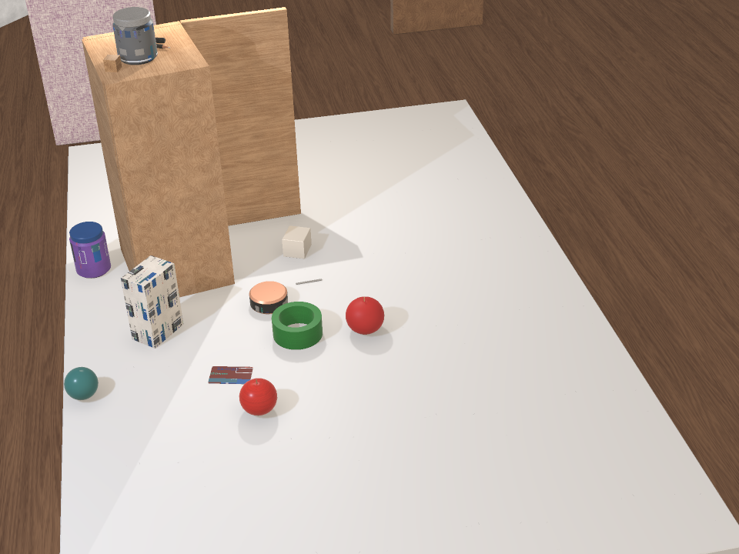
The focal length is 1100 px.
Tell me which of the ball @ (81, 383) and point (13, 277) is more distant from the lens.
Answer:
Point (13, 277).
closer one? the cube @ (112, 63) / point (253, 197)
Answer:
The cube @ (112, 63).
The jar @ (135, 35) is how far from the camera?
Answer:
2.19 m.
How far off is point (649, 193) from whoever took this picture?
Answer:
4.05 m.
Could you estimate how far point (274, 29) is from the camera?
Answer:
2.47 m.
